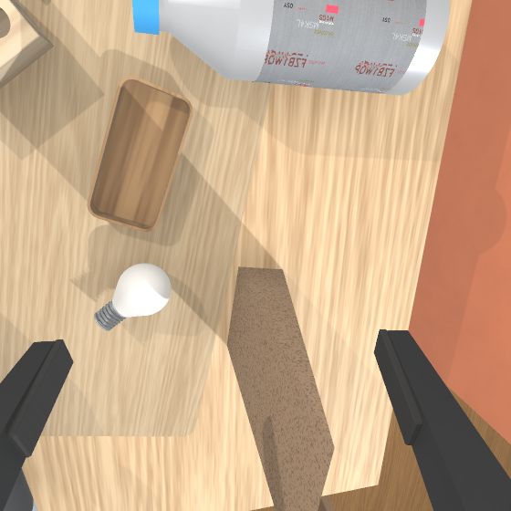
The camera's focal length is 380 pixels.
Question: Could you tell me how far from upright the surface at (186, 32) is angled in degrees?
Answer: 31°

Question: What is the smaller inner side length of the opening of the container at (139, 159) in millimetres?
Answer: 44 mm

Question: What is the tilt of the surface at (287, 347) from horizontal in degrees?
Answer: 90°

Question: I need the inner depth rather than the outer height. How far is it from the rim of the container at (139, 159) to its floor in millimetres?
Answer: 13 mm

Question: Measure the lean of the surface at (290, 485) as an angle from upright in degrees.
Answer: 0°

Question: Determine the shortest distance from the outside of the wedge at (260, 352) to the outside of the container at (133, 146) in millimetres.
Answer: 73 mm

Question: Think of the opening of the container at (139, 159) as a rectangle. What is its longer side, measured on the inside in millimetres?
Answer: 90 mm

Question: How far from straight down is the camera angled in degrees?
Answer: 24°

